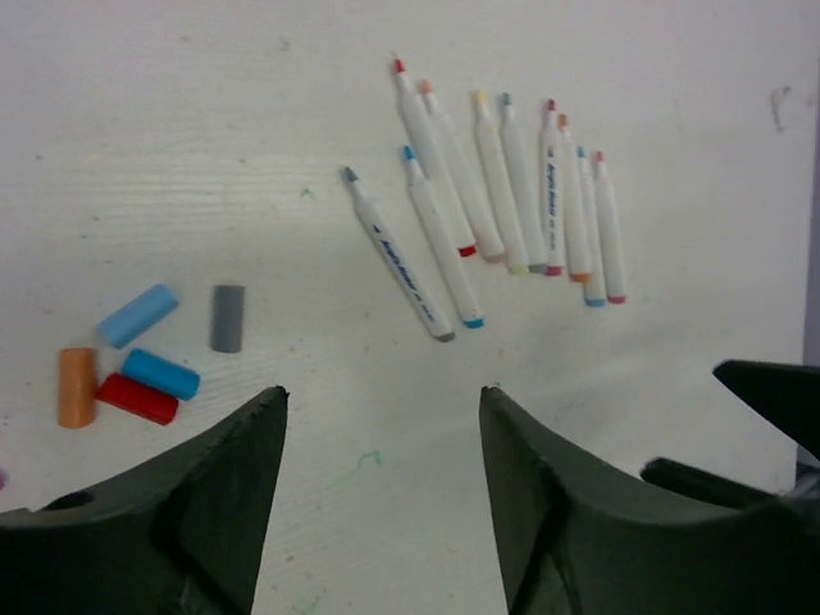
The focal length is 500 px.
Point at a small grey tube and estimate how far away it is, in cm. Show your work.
Location: (228, 295)
Opposite edges: (225, 352), (229, 285)
Span in pixels = sqrt((229 - 225)^2 + (352 - 285)^2) = 67 px
Real span ≈ 3.1 cm
Distance = focal length * real span / span in pixels = 500 * 3.1 / 67 = 23.1 cm
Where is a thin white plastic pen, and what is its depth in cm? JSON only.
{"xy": [365, 208], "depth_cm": 25.6}
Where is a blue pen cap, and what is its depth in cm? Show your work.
Location: (146, 368)
Opposite edges: (126, 360), (197, 389)
Span in pixels = sqrt((197 - 126)^2 + (389 - 360)^2) = 77 px
Real span ≈ 3.1 cm
Distance = focal length * real span / span in pixels = 500 * 3.1 / 77 = 20.1 cm
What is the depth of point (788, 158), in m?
0.51
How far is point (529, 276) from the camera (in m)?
0.33
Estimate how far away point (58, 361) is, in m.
0.20
